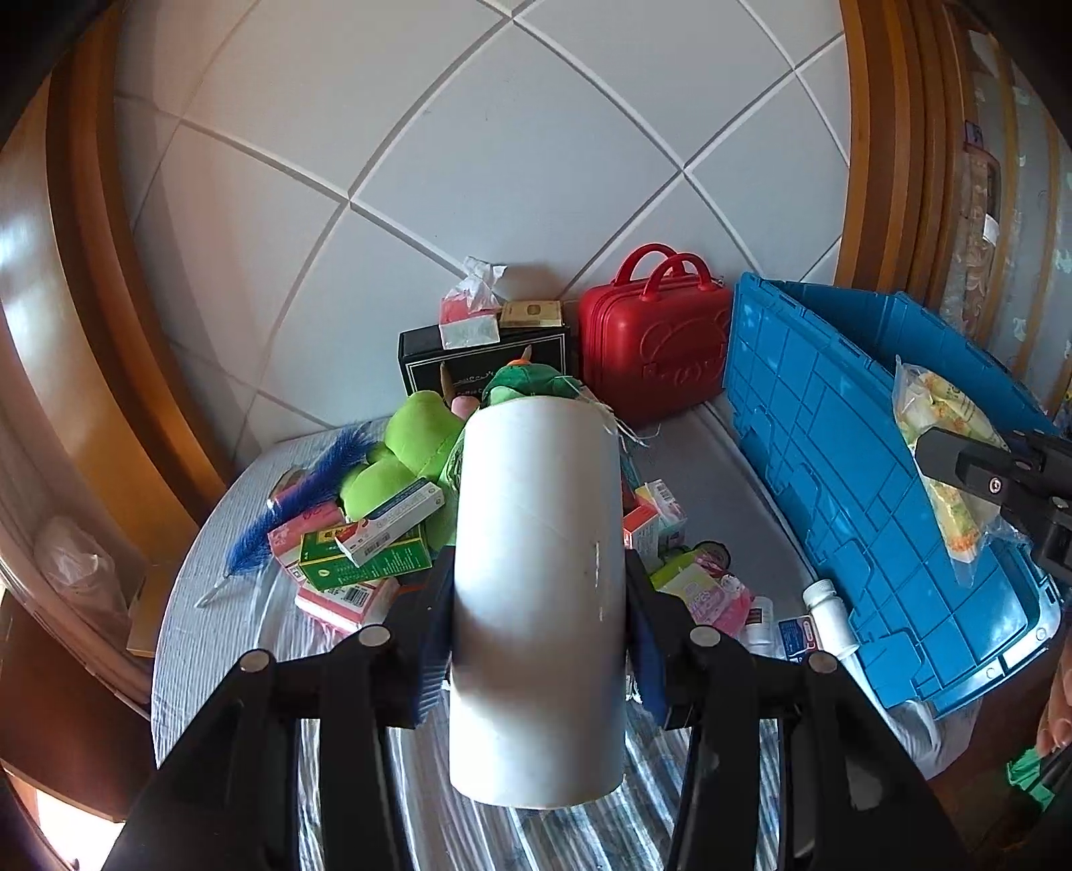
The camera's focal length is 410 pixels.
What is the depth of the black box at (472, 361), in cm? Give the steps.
Real span ≈ 28.0 cm
Opposite edges: (398, 361), (569, 361)
Span in the image = 569 − 398 = 171 px
Depth = focal length × real span ÷ span in the image = 410 × 28.0 ÷ 171 = 67.1 cm
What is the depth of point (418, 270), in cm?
64.7
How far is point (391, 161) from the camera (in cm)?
51.2
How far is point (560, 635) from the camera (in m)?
0.081
